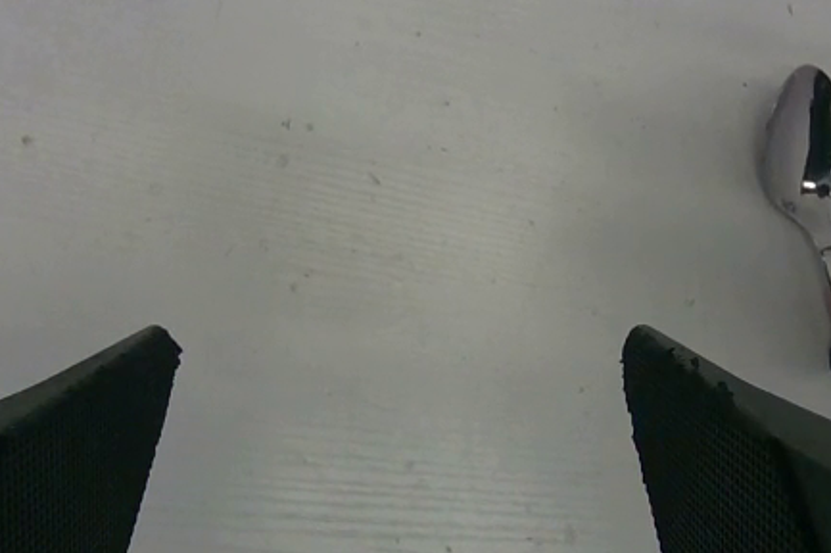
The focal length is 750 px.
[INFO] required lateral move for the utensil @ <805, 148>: right
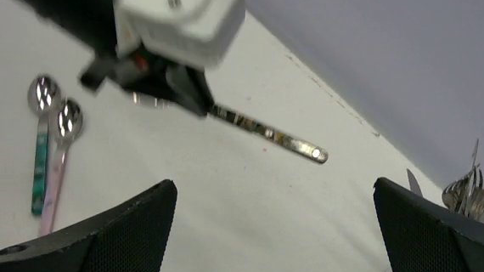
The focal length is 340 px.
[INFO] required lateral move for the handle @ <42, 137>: left
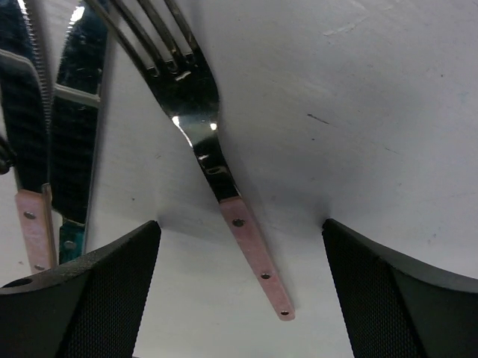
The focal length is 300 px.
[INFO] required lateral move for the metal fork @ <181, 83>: left
